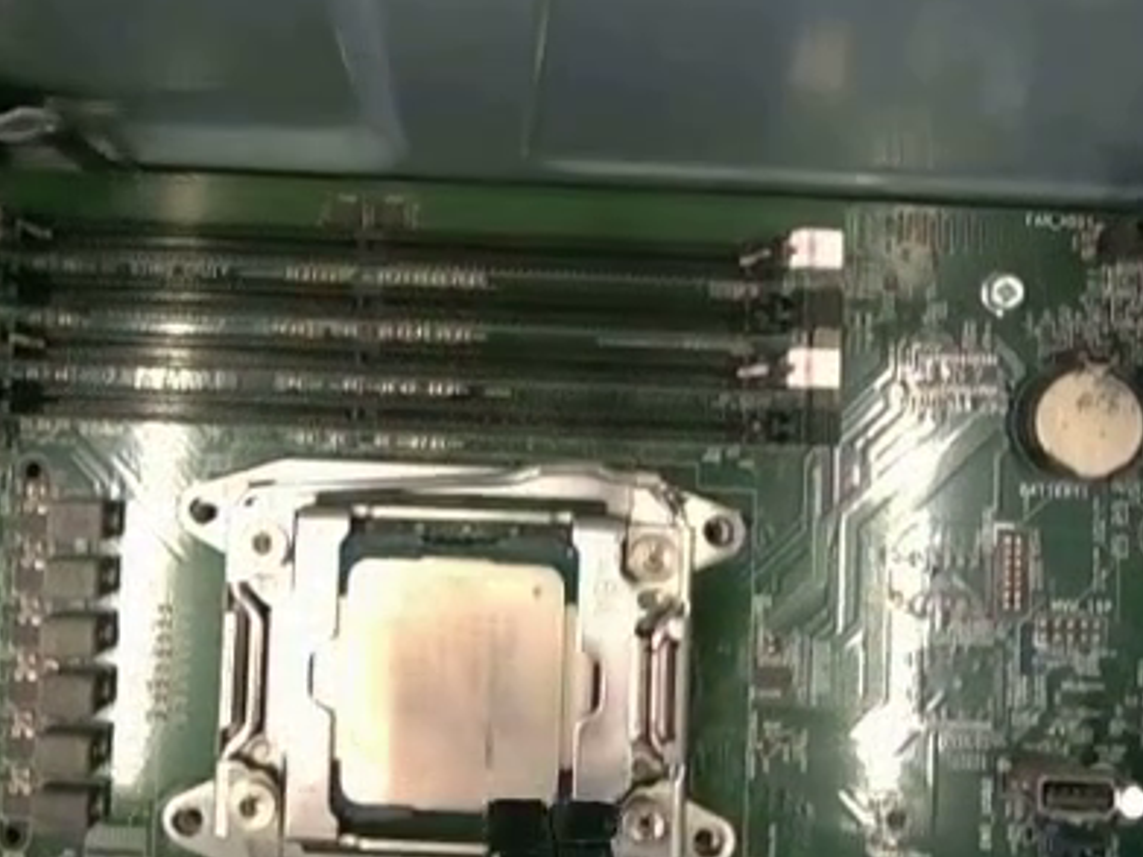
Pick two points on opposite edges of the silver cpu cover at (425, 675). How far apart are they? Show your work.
Physical size ≈ 8.2 cm
Edge pixels: (224, 670), (686, 683)
Apparent size = sqrt((686 - 224)^2 + (683 - 670)^2) = 462 px
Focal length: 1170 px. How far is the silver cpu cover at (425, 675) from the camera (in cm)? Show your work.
Distance = focal length * physical size / apparent size = 1170 * 8.2 / 462 = 20.8 cm
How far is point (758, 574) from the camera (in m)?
0.212
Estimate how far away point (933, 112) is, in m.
0.173
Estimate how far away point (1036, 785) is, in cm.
19.8
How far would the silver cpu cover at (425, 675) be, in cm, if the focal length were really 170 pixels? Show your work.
Distance = focal length * physical size / apparent size = 170 * 8.2 / 462 = 3.0 cm
